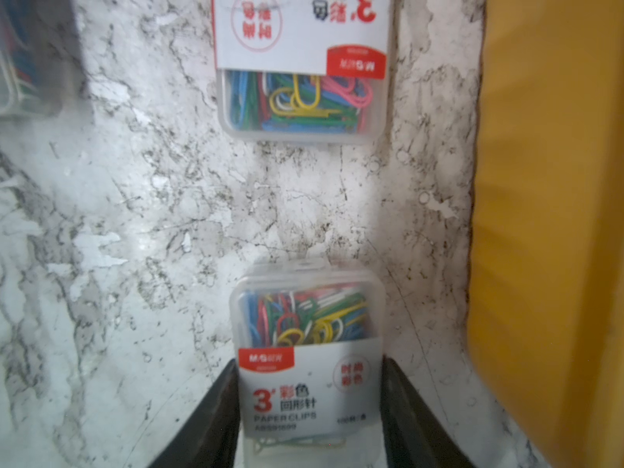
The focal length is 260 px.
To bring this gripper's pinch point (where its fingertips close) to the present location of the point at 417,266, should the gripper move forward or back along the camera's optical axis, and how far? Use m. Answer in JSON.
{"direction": "forward", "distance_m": 0.026}

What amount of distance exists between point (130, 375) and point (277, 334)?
78 millimetres

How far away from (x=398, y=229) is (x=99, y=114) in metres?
0.122

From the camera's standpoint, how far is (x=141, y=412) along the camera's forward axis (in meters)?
0.119

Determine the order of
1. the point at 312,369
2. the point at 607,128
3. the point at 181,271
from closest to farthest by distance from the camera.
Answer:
the point at 607,128 → the point at 312,369 → the point at 181,271

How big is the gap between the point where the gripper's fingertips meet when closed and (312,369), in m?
0.012

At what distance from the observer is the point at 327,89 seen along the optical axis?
77 millimetres

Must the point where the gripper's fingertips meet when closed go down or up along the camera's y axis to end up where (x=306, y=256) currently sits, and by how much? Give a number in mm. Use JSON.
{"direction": "up", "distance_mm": 40}

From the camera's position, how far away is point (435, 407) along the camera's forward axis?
144 millimetres

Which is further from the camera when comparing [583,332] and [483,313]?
[483,313]

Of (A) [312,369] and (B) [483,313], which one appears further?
(B) [483,313]

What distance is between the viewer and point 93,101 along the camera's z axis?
0.090m

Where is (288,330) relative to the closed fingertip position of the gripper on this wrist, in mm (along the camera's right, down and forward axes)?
(-9, -19, -11)

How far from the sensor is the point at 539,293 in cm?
8.2

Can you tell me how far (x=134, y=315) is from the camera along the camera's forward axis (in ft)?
0.357

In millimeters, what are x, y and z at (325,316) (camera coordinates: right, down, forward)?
(5, 25, 86)

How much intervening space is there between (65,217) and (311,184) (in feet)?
0.304

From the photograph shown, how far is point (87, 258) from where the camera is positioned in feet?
0.333

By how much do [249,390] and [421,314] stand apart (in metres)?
0.086

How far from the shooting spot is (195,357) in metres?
0.117

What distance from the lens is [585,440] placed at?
2.77 inches

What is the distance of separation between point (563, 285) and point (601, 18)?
0.204ft

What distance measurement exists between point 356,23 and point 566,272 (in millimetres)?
88

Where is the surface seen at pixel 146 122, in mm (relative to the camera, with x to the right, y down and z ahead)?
(-59, -38, 94)

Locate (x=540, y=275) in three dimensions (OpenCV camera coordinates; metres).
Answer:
(0.071, 0.012, 0.082)

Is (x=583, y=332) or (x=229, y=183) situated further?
(x=229, y=183)

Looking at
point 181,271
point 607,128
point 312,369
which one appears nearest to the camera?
point 607,128
